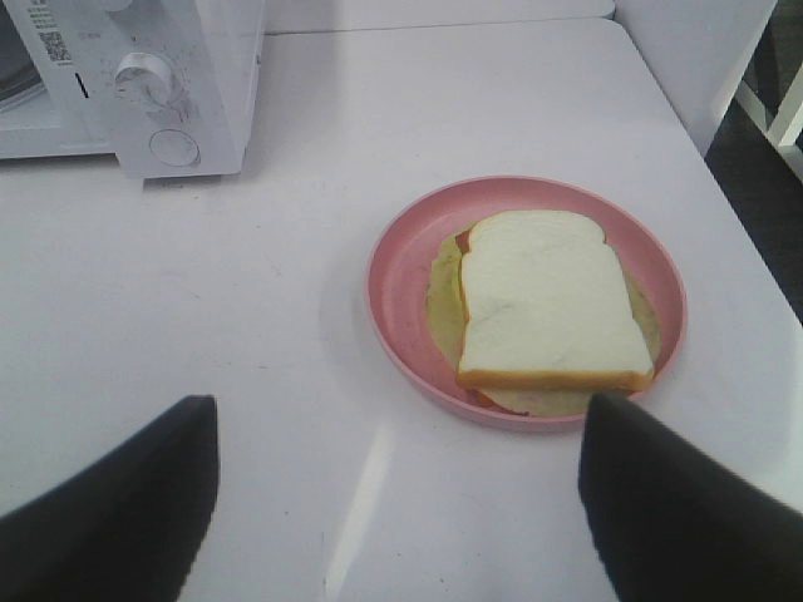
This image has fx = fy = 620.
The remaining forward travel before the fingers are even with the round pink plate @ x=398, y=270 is thirty-two centimetres.
